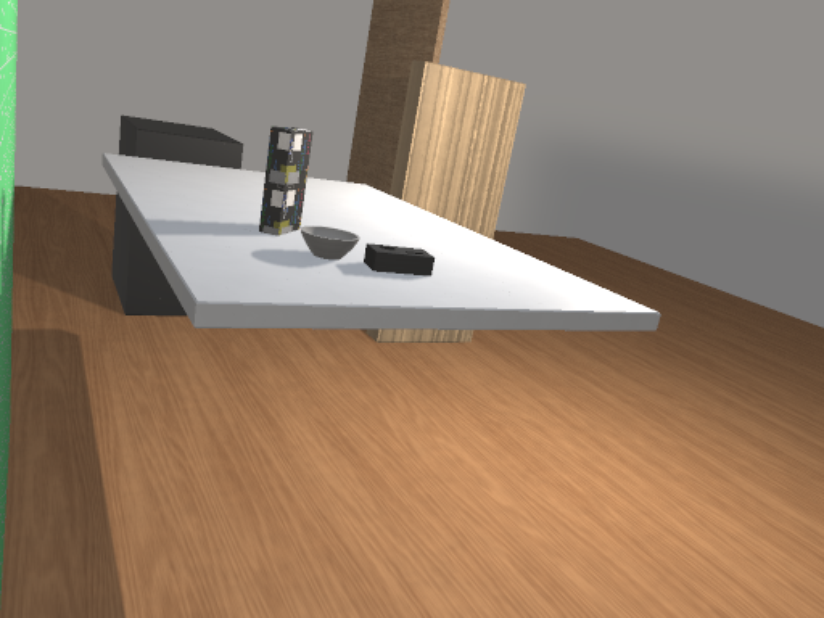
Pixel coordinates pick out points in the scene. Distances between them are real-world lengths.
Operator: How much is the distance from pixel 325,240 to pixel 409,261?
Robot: 5 inches
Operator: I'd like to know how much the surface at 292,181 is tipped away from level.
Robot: 89 degrees
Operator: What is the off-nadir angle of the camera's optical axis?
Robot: 74 degrees
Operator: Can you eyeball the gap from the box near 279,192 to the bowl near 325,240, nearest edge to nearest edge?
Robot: 3 inches
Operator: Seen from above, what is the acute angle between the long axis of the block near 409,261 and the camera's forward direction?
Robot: 67 degrees
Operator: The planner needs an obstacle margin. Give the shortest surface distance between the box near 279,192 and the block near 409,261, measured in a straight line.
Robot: 6 inches
